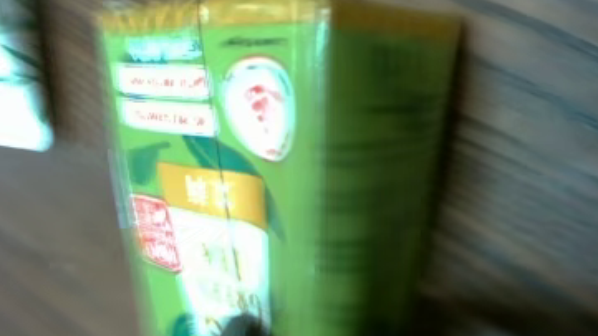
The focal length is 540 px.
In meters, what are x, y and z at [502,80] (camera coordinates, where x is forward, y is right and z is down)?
(0.096, 0.037, -0.016)

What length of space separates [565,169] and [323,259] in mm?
45

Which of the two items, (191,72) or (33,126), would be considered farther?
(33,126)

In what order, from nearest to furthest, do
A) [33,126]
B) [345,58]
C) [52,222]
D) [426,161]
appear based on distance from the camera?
1. [345,58]
2. [426,161]
3. [33,126]
4. [52,222]

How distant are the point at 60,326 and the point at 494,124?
0.179 metres

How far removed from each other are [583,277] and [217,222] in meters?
0.065

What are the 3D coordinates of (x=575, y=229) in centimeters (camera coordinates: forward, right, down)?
(9.2, 4.8, 1.1)

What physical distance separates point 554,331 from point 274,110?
6.5cm

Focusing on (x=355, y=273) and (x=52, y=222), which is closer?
(x=355, y=273)

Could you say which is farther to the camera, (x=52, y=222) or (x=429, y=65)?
(x=52, y=222)

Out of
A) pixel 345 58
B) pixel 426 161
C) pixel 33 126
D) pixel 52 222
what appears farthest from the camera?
pixel 52 222

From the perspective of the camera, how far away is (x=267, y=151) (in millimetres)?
85

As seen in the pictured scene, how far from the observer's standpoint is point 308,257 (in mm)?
84

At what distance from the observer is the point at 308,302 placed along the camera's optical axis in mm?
85

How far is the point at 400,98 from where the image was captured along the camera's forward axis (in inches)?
3.30

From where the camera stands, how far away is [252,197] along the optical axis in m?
0.091

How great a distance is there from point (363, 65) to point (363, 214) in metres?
0.023

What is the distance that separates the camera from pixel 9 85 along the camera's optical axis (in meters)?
0.172

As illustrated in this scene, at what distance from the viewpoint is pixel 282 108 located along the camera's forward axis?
0.265 ft

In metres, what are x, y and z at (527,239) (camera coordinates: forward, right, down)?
(0.097, 0.042, 0.013)

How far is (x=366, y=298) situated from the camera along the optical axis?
0.089 meters

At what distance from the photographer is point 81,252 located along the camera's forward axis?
19.0 cm
